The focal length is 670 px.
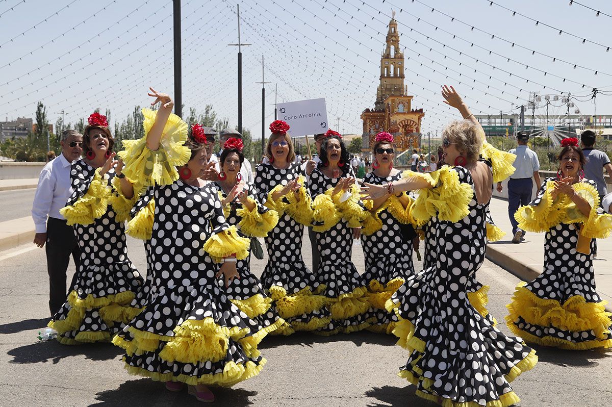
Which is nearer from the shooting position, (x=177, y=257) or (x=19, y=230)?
(x=177, y=257)

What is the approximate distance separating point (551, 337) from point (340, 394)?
7.14 feet

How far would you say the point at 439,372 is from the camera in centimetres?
439

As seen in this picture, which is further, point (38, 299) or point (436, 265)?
point (38, 299)

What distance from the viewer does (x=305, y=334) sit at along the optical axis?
661 centimetres

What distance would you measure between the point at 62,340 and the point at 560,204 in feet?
15.4

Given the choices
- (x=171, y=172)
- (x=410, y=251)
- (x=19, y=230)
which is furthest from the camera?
(x=19, y=230)

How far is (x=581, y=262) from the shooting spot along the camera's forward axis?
6.00 m

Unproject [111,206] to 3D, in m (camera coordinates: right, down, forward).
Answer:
(-1.78, 0.03, 6.10)

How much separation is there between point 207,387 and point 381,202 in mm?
2742

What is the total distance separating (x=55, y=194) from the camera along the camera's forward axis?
6.59 metres

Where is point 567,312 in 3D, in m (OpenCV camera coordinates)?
(2.30, 0.96, 5.85)

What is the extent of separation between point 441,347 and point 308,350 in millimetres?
1835

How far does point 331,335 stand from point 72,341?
2.42 metres

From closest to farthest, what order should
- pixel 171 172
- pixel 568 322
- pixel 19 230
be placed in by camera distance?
pixel 171 172
pixel 568 322
pixel 19 230

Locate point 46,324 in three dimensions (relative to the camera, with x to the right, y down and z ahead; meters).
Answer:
(-2.67, 1.24, 6.84)

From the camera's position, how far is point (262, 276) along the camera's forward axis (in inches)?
271

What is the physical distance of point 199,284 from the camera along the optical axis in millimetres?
4730

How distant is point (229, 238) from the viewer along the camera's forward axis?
15.7 feet

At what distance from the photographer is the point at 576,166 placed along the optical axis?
6.29 m

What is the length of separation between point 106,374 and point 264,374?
1.26 meters

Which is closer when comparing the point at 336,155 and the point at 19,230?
the point at 336,155

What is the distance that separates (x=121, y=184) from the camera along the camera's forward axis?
589 cm
